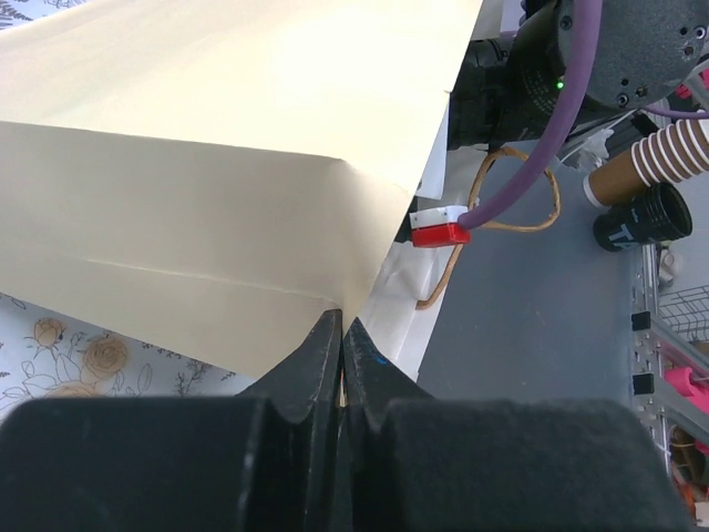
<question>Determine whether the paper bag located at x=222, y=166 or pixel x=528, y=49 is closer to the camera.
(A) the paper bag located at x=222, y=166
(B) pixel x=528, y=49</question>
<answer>A</answer>
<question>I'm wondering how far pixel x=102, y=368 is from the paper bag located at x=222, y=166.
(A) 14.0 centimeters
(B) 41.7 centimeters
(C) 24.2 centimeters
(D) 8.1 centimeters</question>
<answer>C</answer>
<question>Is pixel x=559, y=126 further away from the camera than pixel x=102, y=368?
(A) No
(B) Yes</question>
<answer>A</answer>
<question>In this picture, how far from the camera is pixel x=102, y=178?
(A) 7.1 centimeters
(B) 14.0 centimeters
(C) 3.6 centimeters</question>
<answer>B</answer>
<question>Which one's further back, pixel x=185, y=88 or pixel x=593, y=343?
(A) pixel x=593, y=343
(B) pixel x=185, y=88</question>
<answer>A</answer>
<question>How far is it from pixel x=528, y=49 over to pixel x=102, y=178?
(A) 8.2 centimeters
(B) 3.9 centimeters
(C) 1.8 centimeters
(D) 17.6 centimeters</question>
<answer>D</answer>
